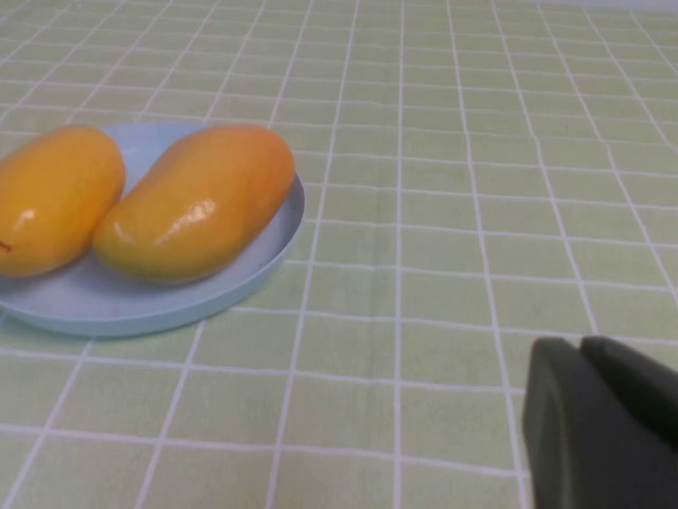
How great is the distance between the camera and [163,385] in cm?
27.4

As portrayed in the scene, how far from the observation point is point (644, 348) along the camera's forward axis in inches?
12.07

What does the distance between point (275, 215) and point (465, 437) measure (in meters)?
0.167

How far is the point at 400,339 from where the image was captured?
302mm

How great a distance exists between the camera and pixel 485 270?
344 mm

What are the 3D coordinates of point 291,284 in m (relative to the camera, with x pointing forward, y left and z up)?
(0.327, 0.020, -0.012)

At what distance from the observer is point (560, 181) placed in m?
0.415

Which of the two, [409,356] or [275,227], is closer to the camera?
[409,356]

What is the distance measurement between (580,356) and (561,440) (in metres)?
0.033

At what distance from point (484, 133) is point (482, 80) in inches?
3.51

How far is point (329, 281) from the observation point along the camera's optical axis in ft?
1.083

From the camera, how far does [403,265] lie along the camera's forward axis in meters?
0.343

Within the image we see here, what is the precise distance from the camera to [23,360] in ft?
0.922

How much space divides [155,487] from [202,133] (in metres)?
0.186

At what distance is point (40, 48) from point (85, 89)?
0.092 meters

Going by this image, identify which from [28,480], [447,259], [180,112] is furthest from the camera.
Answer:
[180,112]

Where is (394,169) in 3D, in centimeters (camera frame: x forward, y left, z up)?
(41.7, -4.2, 6.1)

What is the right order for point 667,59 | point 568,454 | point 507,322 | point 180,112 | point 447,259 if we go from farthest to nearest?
1. point 667,59
2. point 180,112
3. point 447,259
4. point 507,322
5. point 568,454

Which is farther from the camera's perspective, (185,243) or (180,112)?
(180,112)

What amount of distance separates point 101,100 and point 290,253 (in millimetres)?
220

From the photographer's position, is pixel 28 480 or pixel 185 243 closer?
pixel 28 480

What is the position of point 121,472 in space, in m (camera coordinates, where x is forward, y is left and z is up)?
(0.243, 0.079, -0.080)

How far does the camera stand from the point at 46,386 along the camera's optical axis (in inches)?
10.67
